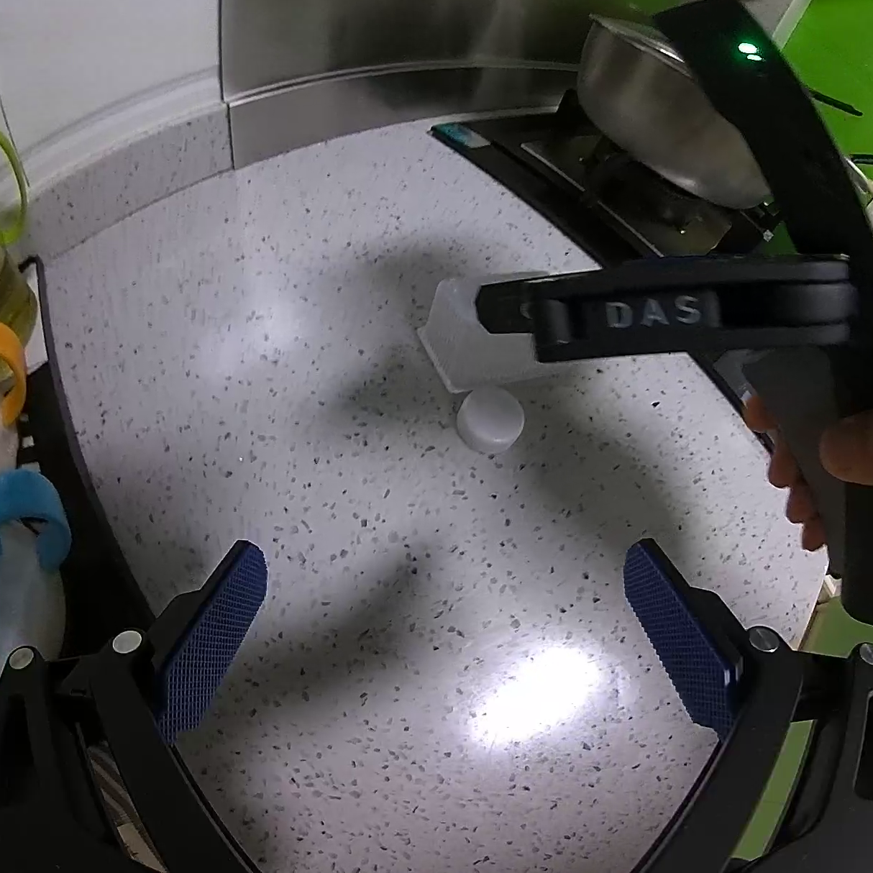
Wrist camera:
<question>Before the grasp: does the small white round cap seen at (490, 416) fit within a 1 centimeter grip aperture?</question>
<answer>No.</answer>
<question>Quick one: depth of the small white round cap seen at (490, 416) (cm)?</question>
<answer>Approximately 21.3 centimeters.</answer>
